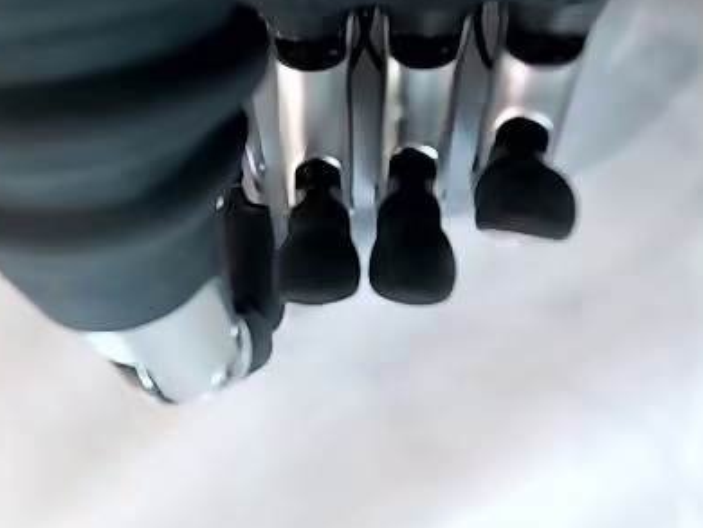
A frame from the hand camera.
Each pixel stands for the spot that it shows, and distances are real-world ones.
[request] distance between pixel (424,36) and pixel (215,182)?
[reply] 5.9 cm.
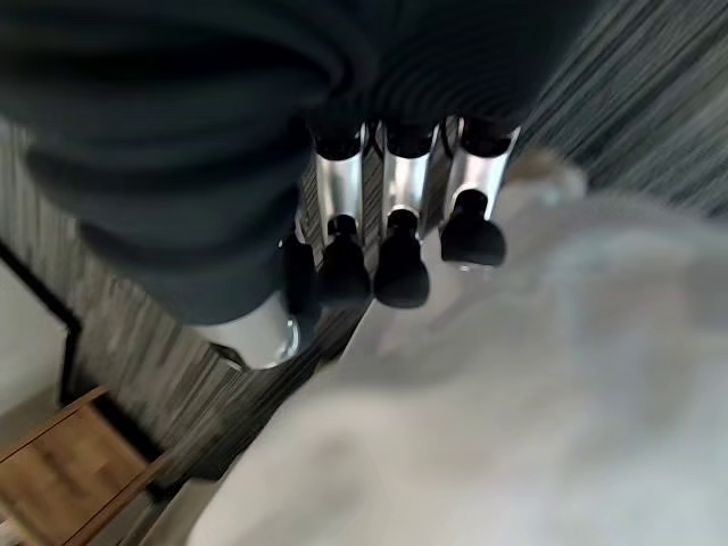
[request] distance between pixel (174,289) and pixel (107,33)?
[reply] 4.6 cm.
